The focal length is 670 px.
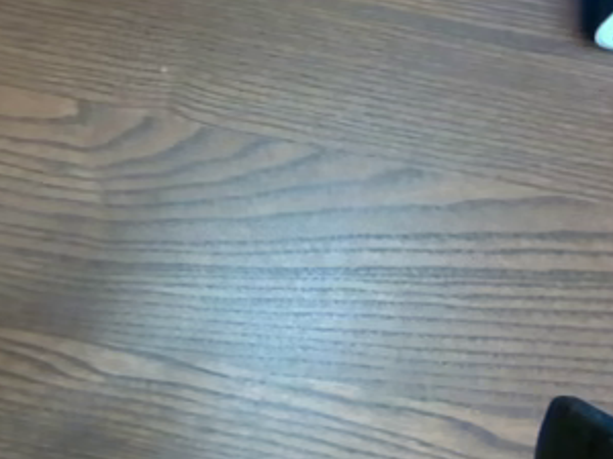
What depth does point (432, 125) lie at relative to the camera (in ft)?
1.252

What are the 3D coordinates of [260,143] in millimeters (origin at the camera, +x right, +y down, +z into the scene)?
(-25, -46, 356)

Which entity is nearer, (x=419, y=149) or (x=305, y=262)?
(x=305, y=262)

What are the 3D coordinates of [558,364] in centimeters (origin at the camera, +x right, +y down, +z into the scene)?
(12.6, 6.9, 37.3)

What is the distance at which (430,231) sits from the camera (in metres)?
0.370

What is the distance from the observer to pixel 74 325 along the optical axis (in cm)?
31.5

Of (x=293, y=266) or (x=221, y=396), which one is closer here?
(x=221, y=396)

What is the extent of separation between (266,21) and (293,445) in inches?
8.87

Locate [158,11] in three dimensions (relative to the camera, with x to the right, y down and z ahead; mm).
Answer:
(-81, -121, 355)

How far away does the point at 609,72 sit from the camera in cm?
41.5

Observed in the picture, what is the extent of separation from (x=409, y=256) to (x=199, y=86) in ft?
0.469

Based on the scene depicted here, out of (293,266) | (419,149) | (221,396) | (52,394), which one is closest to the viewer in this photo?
(52,394)

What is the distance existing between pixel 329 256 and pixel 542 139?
14.0cm

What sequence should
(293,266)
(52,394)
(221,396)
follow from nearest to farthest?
(52,394), (221,396), (293,266)

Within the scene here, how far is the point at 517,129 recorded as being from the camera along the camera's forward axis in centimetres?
39.4

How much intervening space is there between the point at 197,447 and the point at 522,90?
264 millimetres

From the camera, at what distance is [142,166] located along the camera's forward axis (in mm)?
337

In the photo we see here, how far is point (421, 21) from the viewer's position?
393mm

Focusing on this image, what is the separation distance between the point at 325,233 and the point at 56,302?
0.143 meters

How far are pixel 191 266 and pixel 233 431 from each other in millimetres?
83

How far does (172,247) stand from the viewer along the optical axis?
33.4 centimetres

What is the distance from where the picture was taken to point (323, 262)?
0.352 meters

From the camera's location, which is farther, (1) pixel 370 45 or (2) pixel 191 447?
(1) pixel 370 45
